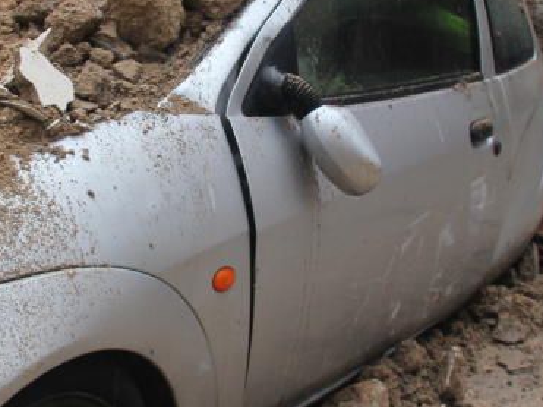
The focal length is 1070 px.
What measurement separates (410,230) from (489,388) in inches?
34.4

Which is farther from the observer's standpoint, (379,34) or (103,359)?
(379,34)

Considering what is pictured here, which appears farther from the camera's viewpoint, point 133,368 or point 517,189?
point 517,189

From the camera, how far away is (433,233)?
356 centimetres

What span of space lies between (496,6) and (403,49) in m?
0.87

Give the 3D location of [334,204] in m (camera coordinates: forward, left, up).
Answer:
(2.98, -0.17, 0.00)

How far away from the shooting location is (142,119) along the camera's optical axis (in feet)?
8.46

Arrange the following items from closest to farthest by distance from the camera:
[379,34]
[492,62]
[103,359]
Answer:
[103,359], [379,34], [492,62]

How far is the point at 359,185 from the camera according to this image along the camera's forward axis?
282cm

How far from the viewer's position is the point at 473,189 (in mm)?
3770

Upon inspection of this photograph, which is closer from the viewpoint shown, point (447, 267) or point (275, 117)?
point (275, 117)

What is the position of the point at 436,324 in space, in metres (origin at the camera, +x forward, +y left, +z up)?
(4.03, -0.60, -0.44)

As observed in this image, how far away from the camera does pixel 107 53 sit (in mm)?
2834

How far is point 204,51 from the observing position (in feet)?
9.42

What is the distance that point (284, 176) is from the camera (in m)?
2.82

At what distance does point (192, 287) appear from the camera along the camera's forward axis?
8.29ft

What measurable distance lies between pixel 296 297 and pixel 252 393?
0.28m

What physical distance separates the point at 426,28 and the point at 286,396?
1346 millimetres

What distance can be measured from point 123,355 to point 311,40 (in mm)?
1121

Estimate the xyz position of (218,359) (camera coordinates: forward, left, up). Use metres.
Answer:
(2.67, 0.13, -0.38)

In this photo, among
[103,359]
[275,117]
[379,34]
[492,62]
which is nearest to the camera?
[103,359]

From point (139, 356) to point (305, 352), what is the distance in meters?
0.73

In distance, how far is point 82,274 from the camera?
2274 mm
